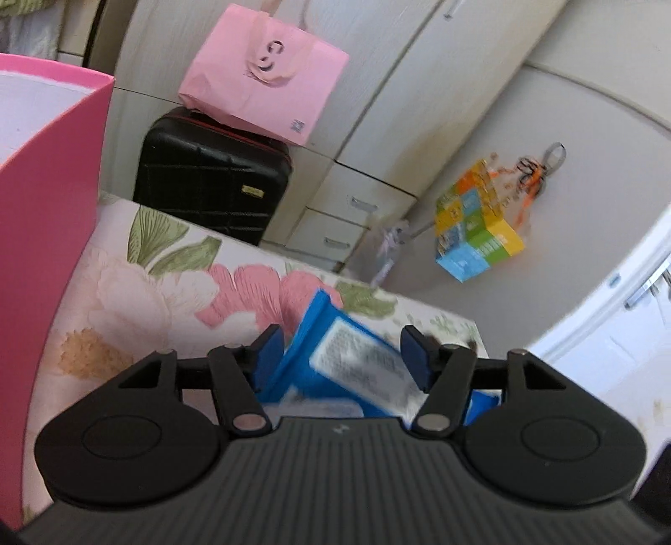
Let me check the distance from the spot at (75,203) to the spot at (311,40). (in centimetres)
64.9 centimetres
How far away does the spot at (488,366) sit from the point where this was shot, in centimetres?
9.1 centimetres
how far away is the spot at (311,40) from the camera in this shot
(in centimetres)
57.5 centimetres
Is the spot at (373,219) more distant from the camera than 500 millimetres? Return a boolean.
true
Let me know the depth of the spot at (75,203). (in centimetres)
12.2 centimetres
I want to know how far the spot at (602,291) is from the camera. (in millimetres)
452 millimetres
